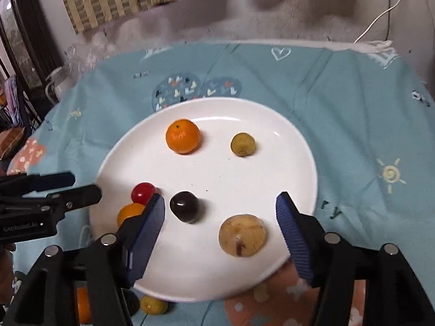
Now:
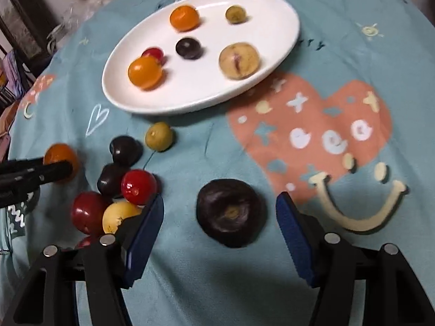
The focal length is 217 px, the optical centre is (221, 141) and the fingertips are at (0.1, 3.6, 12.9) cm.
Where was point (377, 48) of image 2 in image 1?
[397, 204]
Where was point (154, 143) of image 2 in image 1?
[150, 312]
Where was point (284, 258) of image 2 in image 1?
out of view
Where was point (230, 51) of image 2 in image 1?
[232, 236]
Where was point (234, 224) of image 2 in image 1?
out of view
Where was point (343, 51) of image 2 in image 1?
[360, 216]
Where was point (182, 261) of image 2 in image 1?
out of view
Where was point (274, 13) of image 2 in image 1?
[289, 152]
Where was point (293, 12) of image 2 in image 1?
[311, 159]
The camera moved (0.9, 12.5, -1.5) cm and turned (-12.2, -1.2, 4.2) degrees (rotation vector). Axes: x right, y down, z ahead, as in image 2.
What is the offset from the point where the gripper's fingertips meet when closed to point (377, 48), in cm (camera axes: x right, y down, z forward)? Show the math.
Same point in image 1: (397, 204)
Lens distortion: too large to triangulate
Depth ≈ 18.3 cm
Right of the camera ≈ 18.0 cm
Down from the camera ≈ -10.8 cm
From the fingertips = (right, down, depth) - fingertips = (18.0, -10.8, 18.3) - (0.1, 3.6, 12.9) = (17.9, -14.4, 5.4) cm
Between the fingers? no
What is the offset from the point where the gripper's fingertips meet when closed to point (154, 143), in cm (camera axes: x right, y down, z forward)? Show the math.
Same point in image 1: (150, 312)
Lens distortion: too large to triangulate
Depth ≈ 18.9 cm
Right of the camera ≈ -6.0 cm
Down from the camera ≈ 0.2 cm
From the fingertips = (right, down, depth) - fingertips = (-6.0, 0.2, 18.9) - (0.1, 3.6, 12.9) = (-6.1, -3.4, 6.0) cm
Between the fingers? no
